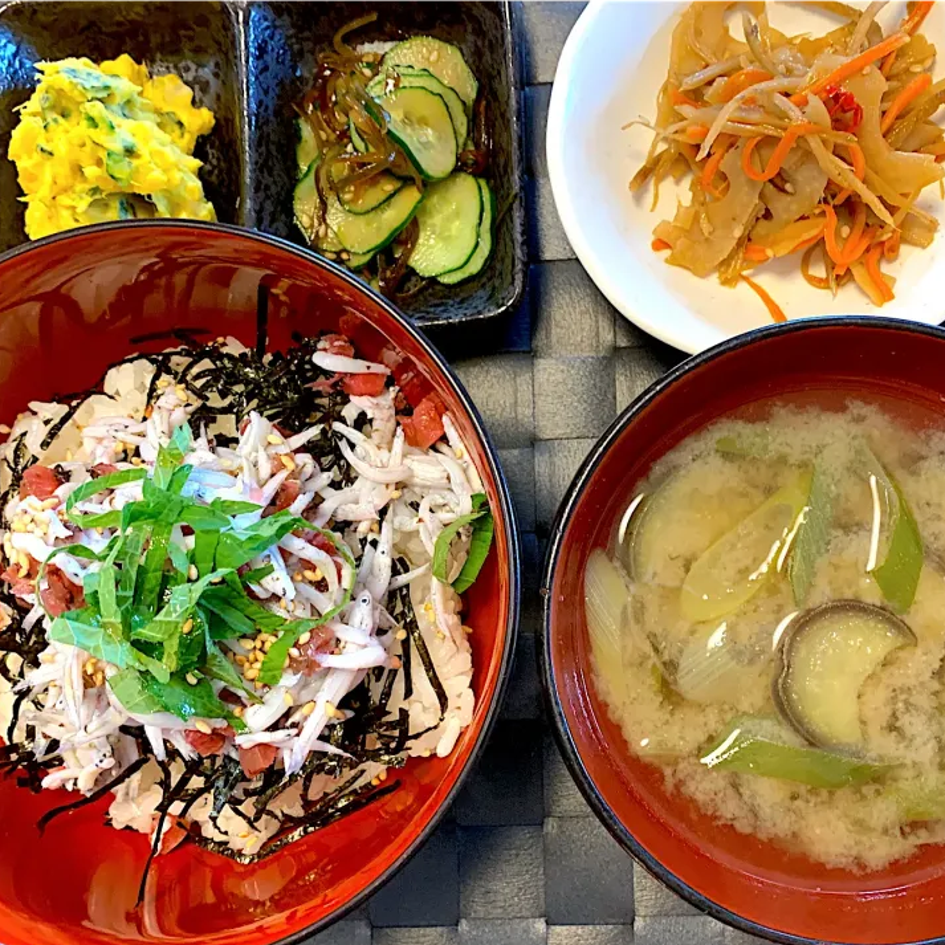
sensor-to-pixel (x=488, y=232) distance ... 0.271 metres.
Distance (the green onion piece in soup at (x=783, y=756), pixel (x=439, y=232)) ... 0.130 metres.
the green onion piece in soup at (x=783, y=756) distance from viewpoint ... 0.234 metres.
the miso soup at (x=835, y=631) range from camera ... 0.236 metres.
